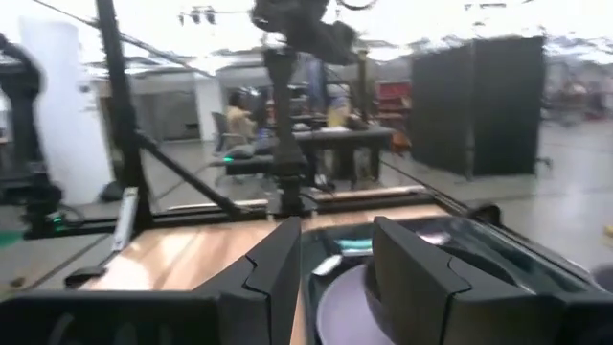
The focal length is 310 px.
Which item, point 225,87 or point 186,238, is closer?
point 186,238

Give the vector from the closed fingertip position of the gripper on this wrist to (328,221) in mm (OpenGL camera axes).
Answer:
(38, -93, -626)

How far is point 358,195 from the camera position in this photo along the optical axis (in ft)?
2.884

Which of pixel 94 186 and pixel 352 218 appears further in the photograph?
pixel 94 186

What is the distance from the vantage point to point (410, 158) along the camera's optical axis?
5321 millimetres

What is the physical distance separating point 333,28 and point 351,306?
1.212 feet

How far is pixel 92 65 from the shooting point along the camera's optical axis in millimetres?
3957

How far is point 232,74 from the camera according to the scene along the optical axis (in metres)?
4.795

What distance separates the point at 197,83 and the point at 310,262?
4.821 metres

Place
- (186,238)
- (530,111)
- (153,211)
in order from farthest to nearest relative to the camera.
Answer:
(530,111), (153,211), (186,238)

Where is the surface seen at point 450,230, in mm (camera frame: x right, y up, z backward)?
(289, -113, -626)

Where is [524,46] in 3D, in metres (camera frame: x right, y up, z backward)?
(2.669, 1.575, -3.784)

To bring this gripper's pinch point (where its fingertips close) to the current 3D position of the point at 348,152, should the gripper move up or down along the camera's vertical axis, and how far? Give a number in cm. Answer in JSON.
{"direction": "up", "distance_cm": 11.6}

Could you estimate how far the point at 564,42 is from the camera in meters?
4.258

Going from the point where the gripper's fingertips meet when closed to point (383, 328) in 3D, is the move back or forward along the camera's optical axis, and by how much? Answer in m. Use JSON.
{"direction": "forward", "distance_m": 0.190}

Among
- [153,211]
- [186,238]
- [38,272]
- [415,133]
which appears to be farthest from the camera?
[415,133]

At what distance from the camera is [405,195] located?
849 mm

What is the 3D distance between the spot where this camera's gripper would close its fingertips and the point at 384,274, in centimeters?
2.4

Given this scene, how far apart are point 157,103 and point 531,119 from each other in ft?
17.387

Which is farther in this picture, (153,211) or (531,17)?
(531,17)

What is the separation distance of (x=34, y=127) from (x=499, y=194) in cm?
429.8

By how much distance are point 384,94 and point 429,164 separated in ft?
4.352

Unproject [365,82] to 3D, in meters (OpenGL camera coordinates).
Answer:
(0.354, 0.558, -1.893)

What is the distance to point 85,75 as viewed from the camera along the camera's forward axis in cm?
389.4

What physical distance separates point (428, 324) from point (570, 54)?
19.185 feet

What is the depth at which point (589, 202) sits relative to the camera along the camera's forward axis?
3354 mm

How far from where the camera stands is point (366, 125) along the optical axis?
1.468 meters
